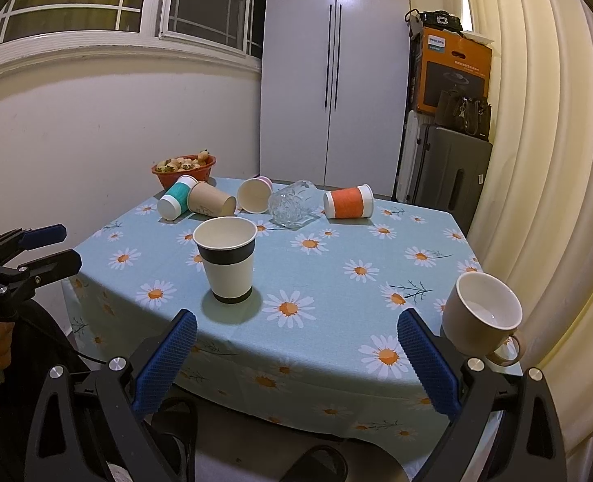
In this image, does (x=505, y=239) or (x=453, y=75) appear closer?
(x=505, y=239)

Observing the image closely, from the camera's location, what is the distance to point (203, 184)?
486 millimetres

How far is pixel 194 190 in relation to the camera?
0.477 metres

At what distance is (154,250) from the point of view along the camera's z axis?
0.390 m

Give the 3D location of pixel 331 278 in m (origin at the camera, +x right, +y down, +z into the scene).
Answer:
(0.050, 0.054, 0.354)

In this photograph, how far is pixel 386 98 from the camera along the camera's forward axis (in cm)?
136.0

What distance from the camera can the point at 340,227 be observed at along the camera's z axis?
0.489m

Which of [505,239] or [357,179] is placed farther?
[357,179]

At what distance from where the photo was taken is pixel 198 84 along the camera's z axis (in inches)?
38.36

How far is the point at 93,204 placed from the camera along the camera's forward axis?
622 mm

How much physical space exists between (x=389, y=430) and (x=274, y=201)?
44.1 cm

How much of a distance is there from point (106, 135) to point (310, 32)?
1417mm

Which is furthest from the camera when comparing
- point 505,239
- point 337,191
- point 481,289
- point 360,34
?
point 360,34

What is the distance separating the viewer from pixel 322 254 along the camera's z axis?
408 millimetres

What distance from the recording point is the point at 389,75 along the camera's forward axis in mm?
1274

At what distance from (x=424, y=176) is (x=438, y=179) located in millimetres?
81

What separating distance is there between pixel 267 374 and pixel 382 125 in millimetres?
1623

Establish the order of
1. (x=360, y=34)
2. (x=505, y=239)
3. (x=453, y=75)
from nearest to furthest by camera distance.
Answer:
(x=505, y=239)
(x=453, y=75)
(x=360, y=34)

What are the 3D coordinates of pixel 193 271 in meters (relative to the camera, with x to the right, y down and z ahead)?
(-0.155, 0.045, 0.352)

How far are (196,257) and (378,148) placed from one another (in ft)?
4.954

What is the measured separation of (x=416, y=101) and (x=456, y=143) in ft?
1.302

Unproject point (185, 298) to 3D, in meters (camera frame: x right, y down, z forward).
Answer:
(-0.146, 0.076, 0.302)
